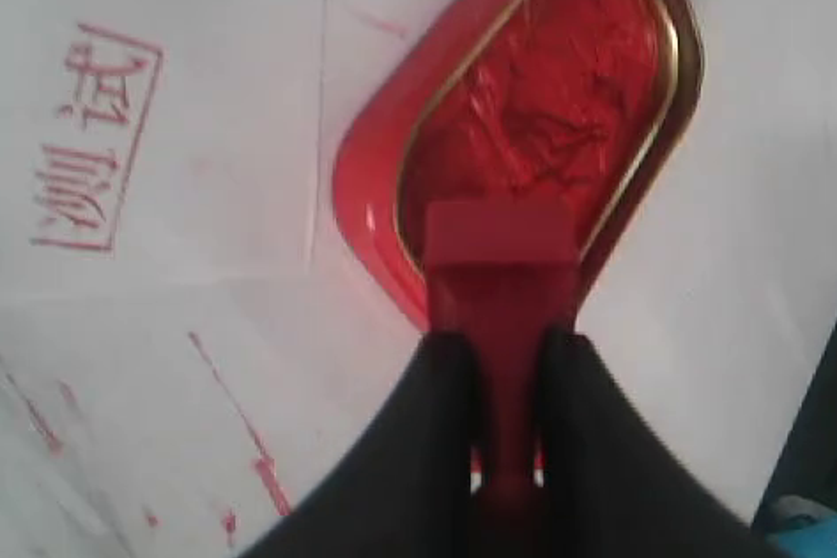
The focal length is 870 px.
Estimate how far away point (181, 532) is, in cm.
17.6
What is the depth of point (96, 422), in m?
0.161
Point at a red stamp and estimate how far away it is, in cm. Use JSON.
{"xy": [84, 169], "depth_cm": 15.7}
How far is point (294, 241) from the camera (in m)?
0.192
